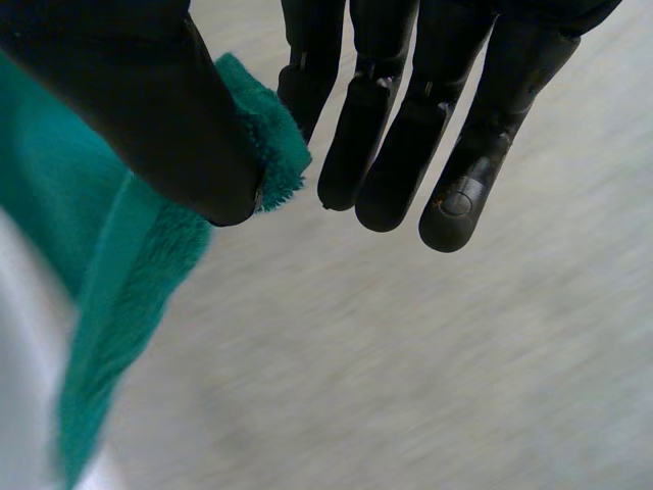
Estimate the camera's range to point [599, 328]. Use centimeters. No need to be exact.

53

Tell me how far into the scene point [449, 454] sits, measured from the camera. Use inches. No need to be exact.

20

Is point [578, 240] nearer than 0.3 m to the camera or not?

No

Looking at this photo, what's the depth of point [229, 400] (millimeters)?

524

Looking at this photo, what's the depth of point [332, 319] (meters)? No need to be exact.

0.55

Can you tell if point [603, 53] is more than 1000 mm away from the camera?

No

